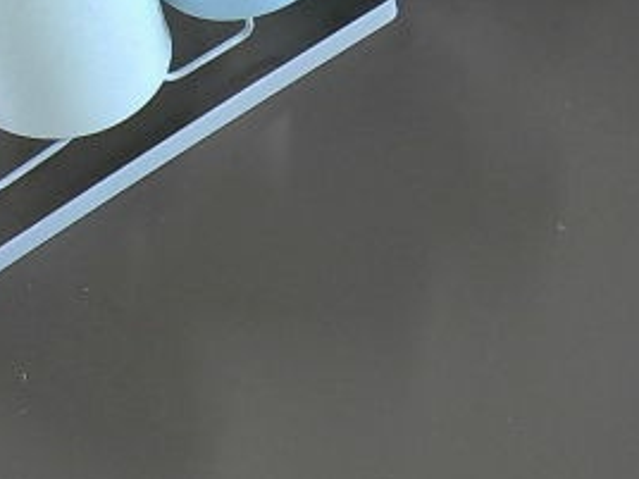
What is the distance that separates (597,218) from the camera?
43.8 cm

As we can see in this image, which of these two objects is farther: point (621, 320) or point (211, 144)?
point (211, 144)

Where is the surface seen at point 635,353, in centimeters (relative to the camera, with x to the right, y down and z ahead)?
(12.1, 4.4, 41.8)

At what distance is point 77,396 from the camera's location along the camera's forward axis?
44.8 cm

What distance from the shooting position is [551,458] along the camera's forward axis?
1.346ft

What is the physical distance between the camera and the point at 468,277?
17.26 inches

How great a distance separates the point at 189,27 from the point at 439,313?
16.5 centimetres

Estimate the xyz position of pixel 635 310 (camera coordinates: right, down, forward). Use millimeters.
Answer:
(123, 27, 424)

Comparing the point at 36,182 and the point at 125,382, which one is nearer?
the point at 125,382

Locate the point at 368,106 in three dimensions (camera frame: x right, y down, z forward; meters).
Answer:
(0.021, -0.055, 0.469)

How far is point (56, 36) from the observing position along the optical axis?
1.171ft

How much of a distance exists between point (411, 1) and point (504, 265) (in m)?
0.123

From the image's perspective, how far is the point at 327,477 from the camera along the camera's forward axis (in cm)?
42.1

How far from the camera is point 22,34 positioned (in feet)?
1.164

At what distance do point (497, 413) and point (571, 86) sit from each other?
0.139 metres

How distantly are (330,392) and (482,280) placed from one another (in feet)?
0.246

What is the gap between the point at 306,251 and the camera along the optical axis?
1.486 feet

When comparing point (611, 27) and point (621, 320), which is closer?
point (621, 320)

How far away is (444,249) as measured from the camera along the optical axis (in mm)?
444

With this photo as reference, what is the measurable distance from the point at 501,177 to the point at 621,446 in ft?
0.388

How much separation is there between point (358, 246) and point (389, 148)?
0.043m
